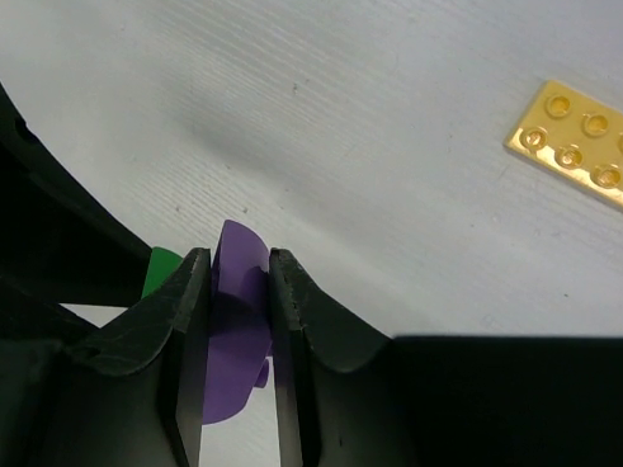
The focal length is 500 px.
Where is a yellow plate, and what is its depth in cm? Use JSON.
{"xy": [588, 146], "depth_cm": 20.4}
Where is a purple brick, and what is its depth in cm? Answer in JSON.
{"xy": [241, 325], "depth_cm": 13.3}
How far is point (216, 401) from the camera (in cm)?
15.1
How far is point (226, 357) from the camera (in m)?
0.140
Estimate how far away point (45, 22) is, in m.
0.285
